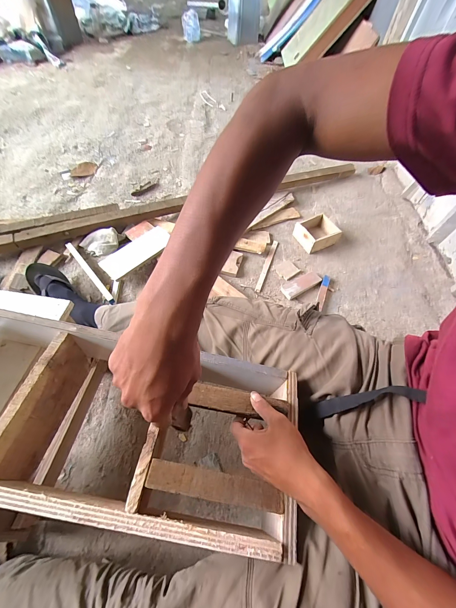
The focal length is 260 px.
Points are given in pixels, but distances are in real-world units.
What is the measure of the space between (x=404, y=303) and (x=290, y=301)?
420mm

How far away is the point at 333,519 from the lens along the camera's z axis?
26.7 cm

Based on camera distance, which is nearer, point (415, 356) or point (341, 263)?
point (415, 356)

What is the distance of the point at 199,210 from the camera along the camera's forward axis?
0.733 ft

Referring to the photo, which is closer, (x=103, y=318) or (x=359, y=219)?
(x=103, y=318)

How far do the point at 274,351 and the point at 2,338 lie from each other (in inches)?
20.35

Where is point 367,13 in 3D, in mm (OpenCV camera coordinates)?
(833, -1732, 1539)

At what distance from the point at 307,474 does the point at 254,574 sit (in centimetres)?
15.4

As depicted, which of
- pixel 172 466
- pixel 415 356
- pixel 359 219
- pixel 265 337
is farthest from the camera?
pixel 359 219

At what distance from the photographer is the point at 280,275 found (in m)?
0.943

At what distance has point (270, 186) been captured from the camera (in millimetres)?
261

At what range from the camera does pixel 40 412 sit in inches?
15.77

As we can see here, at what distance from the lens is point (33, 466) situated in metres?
0.413

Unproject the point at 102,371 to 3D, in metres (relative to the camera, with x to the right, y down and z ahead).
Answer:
(-0.325, 0.176, 0.671)

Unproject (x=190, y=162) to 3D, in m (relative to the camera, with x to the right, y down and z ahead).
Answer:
(-0.188, -0.706, 1.294)

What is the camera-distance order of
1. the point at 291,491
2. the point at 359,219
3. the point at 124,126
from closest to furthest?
the point at 291,491 → the point at 359,219 → the point at 124,126

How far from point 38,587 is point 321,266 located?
1045 mm

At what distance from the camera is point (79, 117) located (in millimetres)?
1486

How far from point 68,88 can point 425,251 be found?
2.297 metres

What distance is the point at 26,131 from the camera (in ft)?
4.655

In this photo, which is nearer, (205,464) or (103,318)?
(205,464)

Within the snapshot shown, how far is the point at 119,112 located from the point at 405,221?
66.06 inches

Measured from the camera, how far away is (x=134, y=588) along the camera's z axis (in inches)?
14.63
